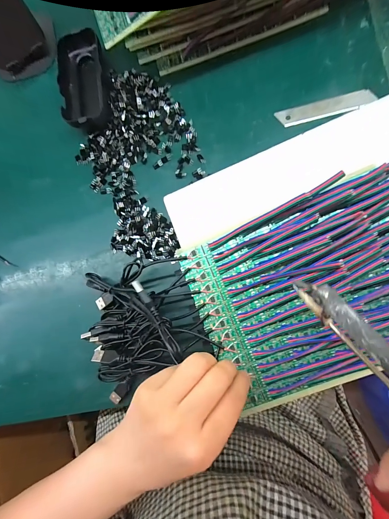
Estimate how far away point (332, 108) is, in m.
0.271
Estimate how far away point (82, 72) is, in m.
0.299
